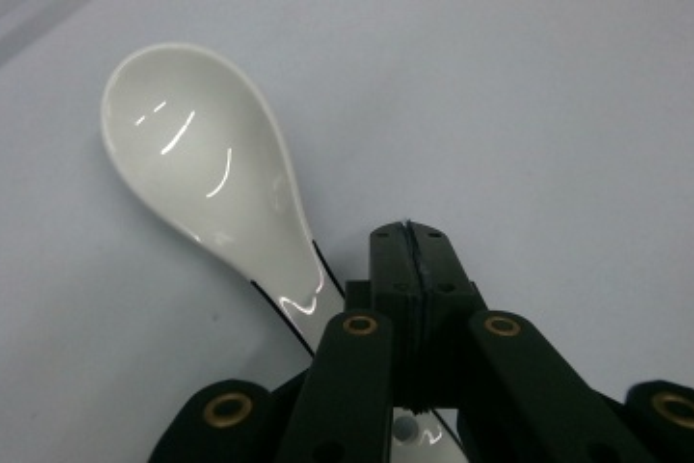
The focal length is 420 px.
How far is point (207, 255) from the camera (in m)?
0.117
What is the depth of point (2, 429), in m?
0.100
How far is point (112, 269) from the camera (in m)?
0.114
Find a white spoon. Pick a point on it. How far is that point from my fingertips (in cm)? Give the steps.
Where the fingertips would meet: pixel (403, 259), depth ≈ 11.4 cm
White spoon: pixel (193, 139), depth ≈ 10.5 cm
Forward = object depth − fingertip depth = 10.5 − 11.4 = -0.9 cm
Right of the fingertips ≈ -5.3 cm
Down from the fingertips ≈ -3.1 cm
Straight-line distance = √(forward² + right² + down²) = √((-0.9)² + (-5.3)² + (-3.1)²) = 6.2 cm
